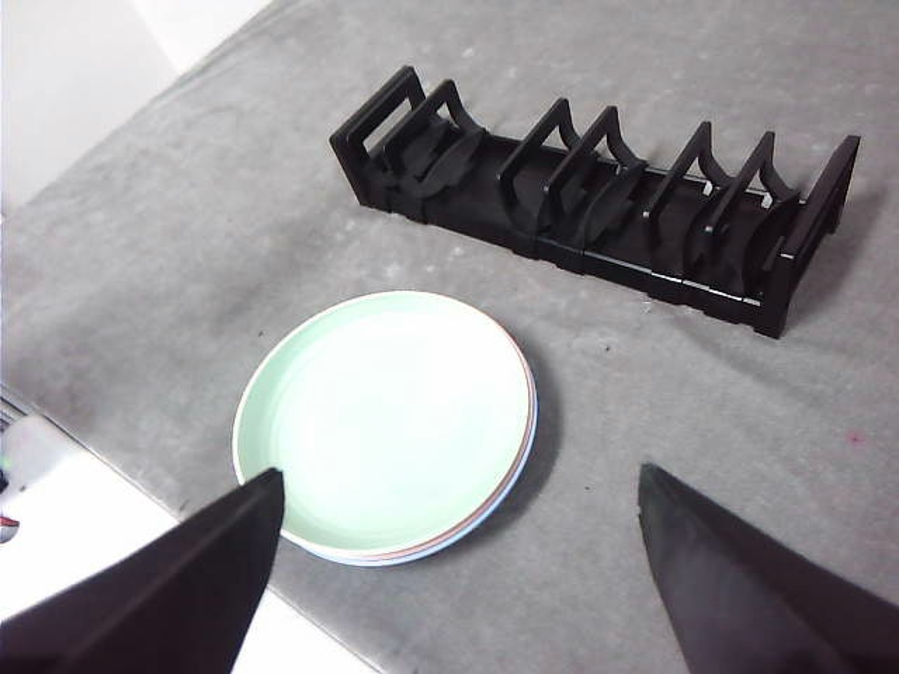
The approach depth from the fingertips to the pale green plate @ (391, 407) is about 0.311 meters.
The off-center distance of the pale green plate from the gripper centerline is 0.052 meters to the left.
